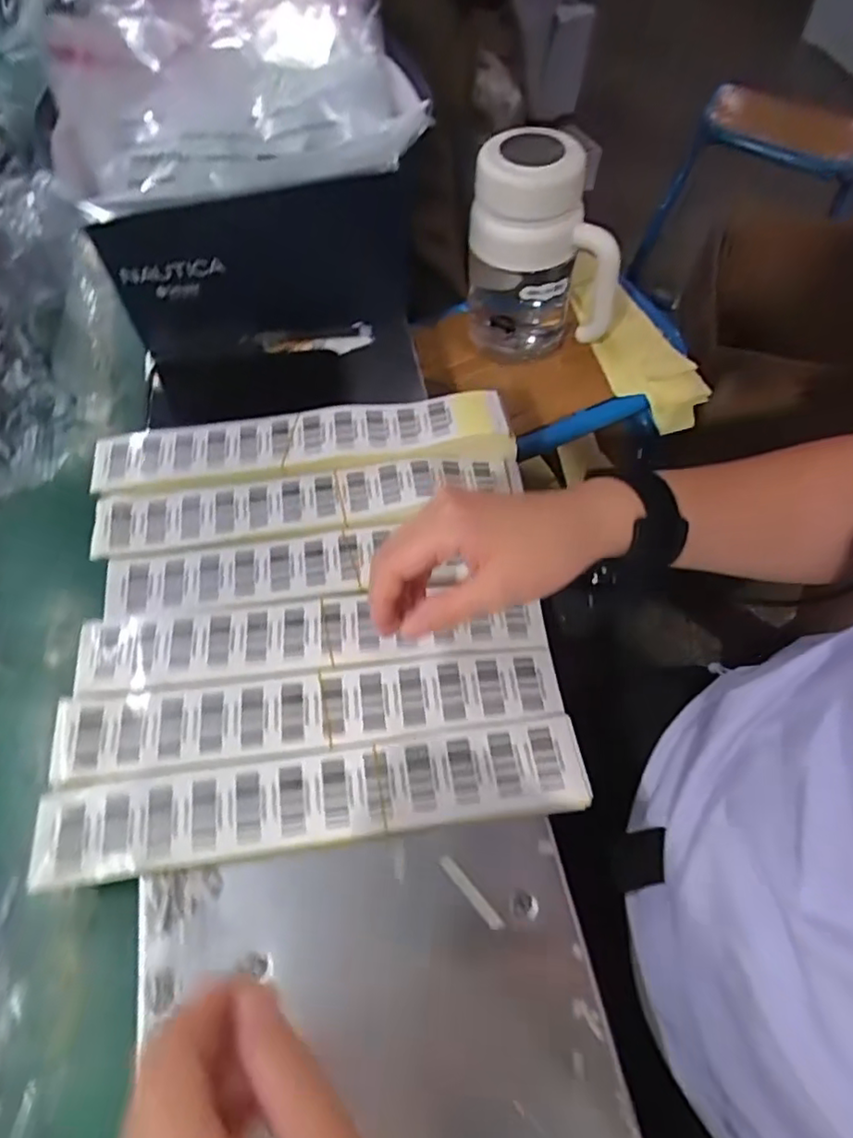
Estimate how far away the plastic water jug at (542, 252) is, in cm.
60.3
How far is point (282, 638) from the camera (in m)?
0.435
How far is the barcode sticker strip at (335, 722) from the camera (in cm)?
40.9
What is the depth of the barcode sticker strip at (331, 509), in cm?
49.2
